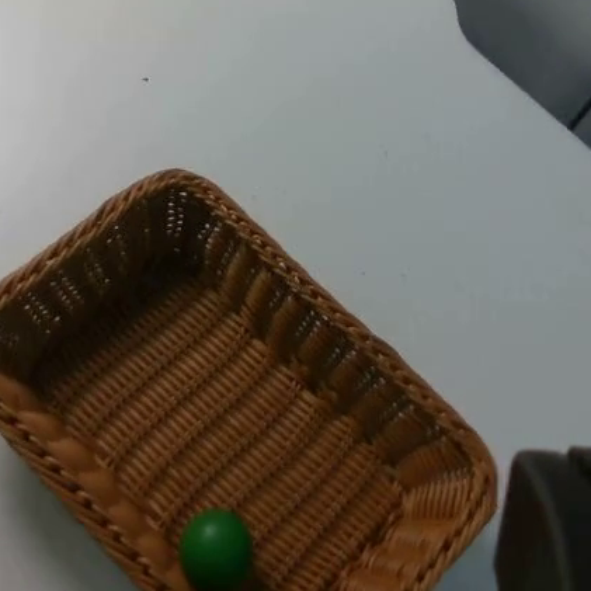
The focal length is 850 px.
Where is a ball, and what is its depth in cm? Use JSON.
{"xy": [215, 545], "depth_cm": 47.6}
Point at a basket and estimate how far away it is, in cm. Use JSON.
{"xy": [162, 362], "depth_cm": 56.0}
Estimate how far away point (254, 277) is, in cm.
55.6
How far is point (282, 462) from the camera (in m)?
0.542
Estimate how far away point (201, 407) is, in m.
0.550
